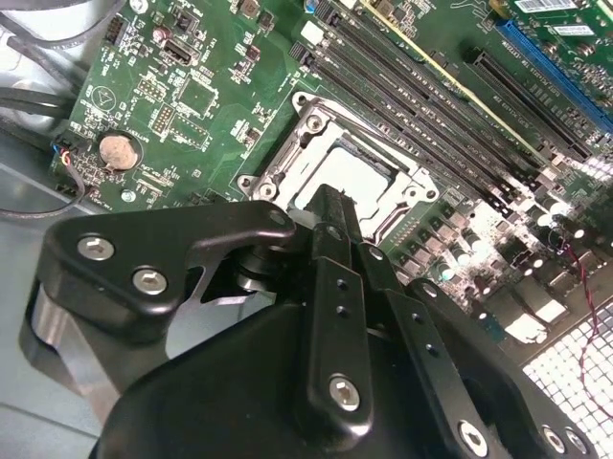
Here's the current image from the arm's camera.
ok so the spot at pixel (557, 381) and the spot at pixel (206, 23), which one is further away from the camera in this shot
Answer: the spot at pixel (557, 381)
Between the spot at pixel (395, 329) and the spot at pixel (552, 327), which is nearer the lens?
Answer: the spot at pixel (395, 329)
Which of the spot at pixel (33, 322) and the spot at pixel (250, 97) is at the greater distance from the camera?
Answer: the spot at pixel (250, 97)
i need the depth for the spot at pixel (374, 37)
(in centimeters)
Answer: around 18.5 centimeters
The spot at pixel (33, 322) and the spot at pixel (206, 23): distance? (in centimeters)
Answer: around 16.3 centimeters
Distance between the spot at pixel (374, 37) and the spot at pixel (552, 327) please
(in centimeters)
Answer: around 21.2 centimeters
